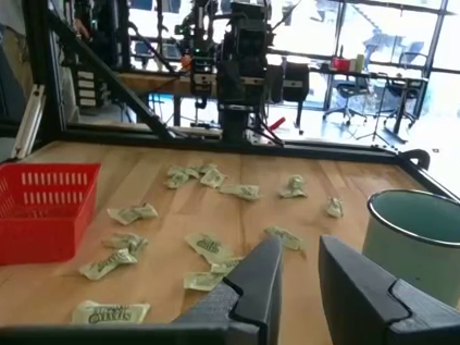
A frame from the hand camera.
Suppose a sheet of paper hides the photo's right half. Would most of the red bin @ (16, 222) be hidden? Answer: no
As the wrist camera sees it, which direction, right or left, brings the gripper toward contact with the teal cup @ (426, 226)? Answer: right
